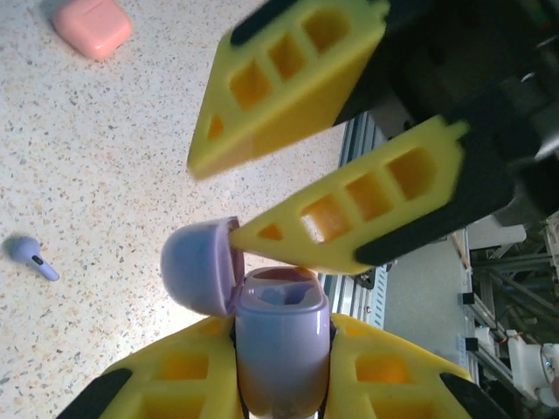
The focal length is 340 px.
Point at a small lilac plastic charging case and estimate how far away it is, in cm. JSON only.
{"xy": [282, 337], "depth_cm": 6.3}
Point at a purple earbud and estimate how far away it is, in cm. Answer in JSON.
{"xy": [29, 254], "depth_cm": 21.0}
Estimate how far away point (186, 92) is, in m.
0.349
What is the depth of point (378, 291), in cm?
53.6
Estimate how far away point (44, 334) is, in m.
0.216
